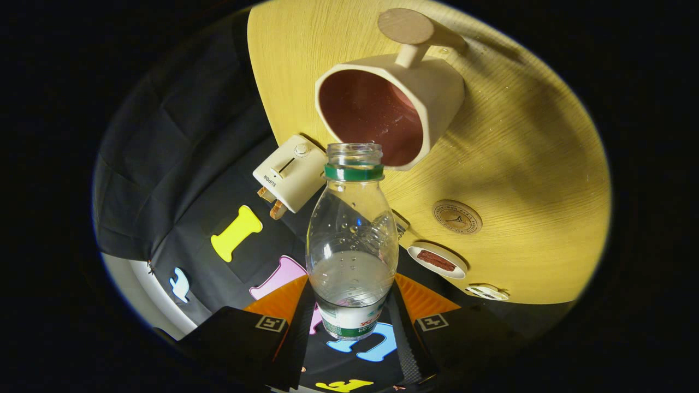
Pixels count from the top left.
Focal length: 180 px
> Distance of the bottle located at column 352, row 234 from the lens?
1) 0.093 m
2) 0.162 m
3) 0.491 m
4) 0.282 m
1
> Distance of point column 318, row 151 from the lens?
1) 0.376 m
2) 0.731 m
1
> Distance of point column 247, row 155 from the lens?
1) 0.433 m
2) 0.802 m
2
